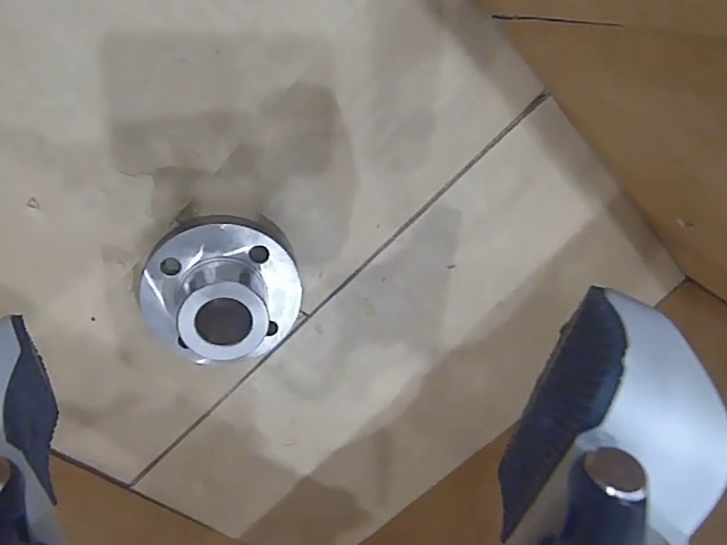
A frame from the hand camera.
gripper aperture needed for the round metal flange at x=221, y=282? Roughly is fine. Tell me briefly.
It measures about 0.05 metres.
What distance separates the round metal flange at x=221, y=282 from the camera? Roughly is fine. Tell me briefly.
Close to 0.17 metres.
